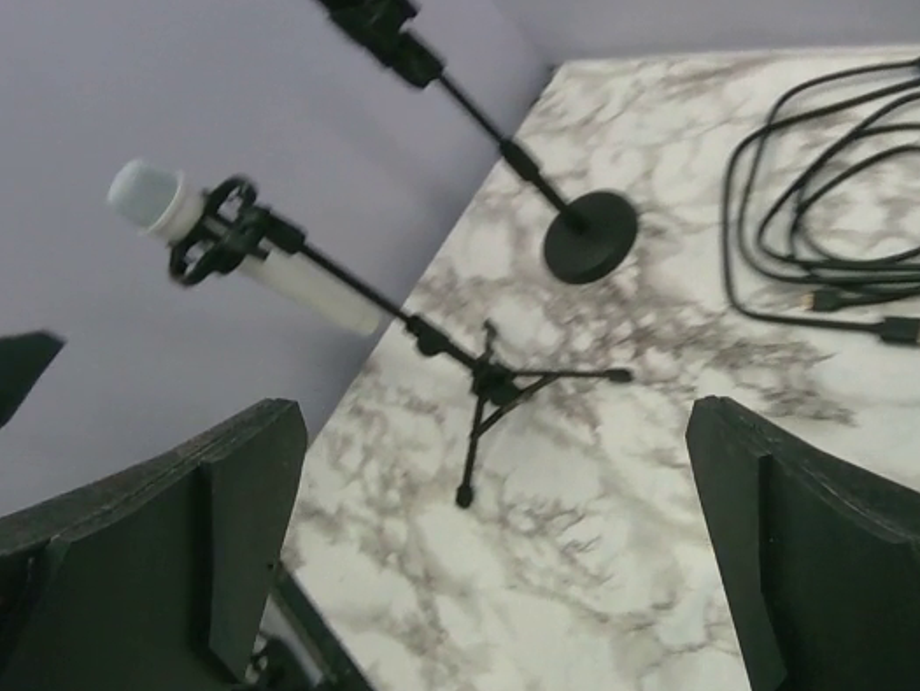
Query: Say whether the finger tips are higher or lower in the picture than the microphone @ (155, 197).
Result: In the picture, the finger tips appear lower than the microphone @ (155, 197).
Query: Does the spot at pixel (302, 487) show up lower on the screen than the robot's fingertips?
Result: Yes.
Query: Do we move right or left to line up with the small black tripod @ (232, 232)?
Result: Left.
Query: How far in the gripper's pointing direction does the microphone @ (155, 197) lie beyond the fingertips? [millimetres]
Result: Around 287 millimetres forward.
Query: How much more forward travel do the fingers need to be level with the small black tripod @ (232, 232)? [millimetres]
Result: 267 millimetres.
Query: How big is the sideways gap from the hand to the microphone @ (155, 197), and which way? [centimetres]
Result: For the microphone @ (155, 197): 24.3 centimetres to the left.
